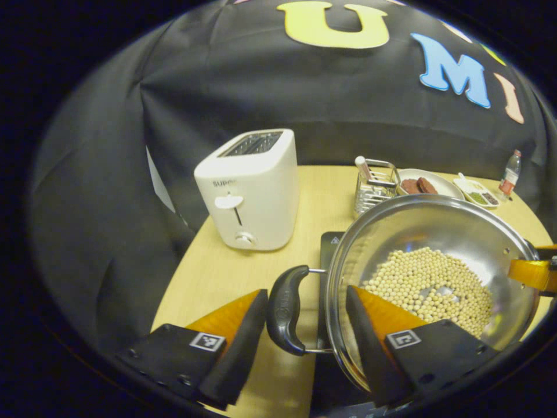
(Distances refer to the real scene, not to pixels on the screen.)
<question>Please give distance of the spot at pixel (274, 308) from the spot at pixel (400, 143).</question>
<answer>60.2 cm</answer>
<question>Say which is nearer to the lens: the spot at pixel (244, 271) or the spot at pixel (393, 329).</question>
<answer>The spot at pixel (393, 329)</answer>
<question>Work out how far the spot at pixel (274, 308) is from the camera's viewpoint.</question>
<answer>10.6 cm</answer>
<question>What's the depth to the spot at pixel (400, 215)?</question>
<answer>18.9 cm</answer>
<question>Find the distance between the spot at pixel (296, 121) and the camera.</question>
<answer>47.4 cm</answer>
